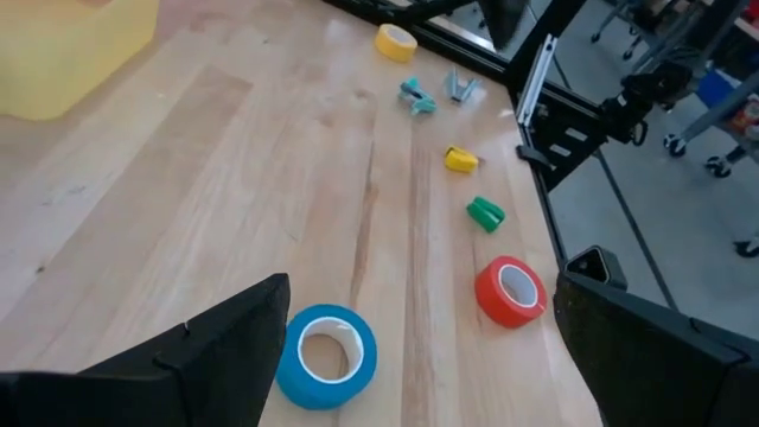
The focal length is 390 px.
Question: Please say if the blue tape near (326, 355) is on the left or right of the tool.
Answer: left

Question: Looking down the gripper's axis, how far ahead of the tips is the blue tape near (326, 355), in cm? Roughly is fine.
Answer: 11 cm

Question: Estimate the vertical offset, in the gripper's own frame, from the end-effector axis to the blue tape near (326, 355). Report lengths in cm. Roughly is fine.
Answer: 12 cm down

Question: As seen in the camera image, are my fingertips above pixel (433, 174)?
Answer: no

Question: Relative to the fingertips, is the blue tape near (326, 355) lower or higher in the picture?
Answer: lower

